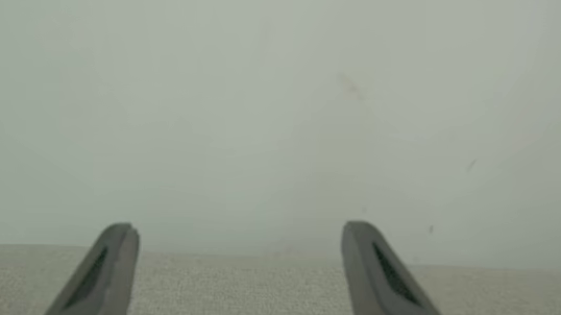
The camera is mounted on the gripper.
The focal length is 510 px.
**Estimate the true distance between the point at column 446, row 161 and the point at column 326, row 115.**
0.157 m

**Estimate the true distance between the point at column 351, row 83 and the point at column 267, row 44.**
0.105 m

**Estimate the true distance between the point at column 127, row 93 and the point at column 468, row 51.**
0.377 m

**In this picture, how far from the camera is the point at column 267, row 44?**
0.563 m

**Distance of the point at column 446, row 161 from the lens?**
0.637 m

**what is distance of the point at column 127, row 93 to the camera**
0.568 m

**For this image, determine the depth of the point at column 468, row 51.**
0.590 m

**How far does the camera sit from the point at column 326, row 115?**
0.600 m

